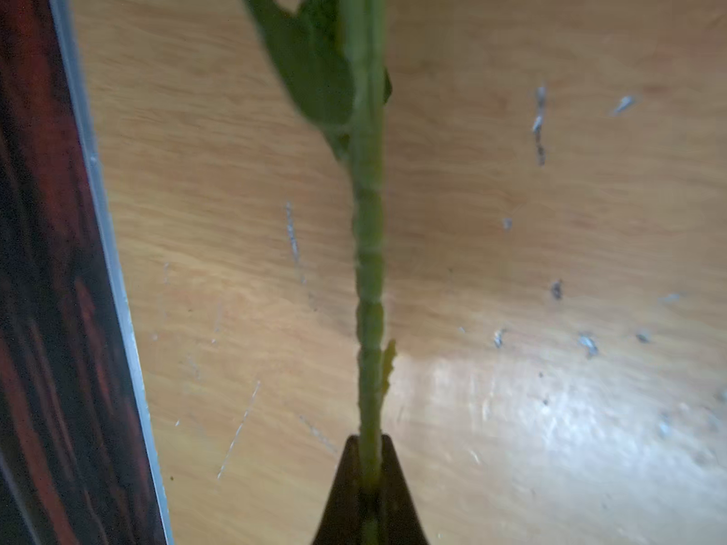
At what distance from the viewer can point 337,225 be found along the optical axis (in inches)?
4.12

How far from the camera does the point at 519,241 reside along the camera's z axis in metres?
0.09

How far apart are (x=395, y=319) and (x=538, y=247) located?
0.05 metres

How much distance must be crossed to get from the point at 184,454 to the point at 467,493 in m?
0.16

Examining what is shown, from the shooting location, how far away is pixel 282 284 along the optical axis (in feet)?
0.39

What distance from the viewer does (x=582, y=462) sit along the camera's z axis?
104mm

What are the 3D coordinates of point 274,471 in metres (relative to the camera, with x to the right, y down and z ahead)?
(-0.047, 0.097, 0.158)

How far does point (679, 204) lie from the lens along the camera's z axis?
7.5 cm

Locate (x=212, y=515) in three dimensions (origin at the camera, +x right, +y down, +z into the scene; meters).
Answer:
(-0.096, 0.144, 0.191)

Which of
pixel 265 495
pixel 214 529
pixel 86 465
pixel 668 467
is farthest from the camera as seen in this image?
pixel 86 465

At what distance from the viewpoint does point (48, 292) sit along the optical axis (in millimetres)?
195

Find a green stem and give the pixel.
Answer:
[368, 284]

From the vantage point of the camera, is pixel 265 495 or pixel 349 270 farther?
pixel 265 495

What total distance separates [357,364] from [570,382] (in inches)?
2.71

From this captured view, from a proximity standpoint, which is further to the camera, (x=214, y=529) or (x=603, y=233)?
(x=214, y=529)

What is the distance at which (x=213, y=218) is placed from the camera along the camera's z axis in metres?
0.12

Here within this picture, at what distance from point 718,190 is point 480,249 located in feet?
0.18

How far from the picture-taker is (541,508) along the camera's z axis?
0.11 meters
